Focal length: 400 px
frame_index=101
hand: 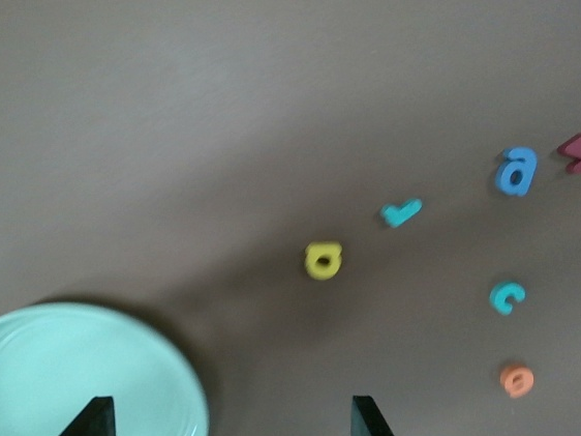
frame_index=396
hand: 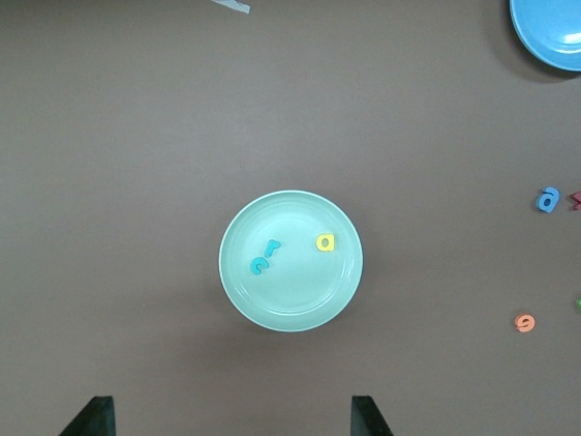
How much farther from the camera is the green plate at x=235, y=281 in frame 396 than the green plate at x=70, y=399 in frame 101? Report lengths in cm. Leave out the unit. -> 24.5
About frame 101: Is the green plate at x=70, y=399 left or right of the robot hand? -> left
